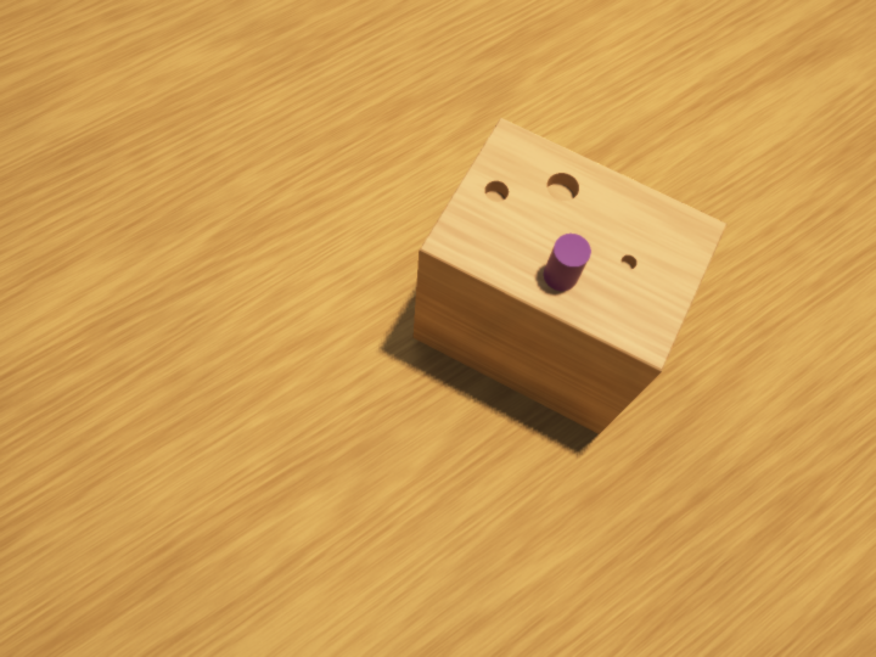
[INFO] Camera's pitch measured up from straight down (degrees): 22°
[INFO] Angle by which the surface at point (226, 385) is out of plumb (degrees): 90°
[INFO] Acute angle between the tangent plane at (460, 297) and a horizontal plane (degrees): 90°
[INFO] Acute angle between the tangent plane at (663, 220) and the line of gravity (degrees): 90°
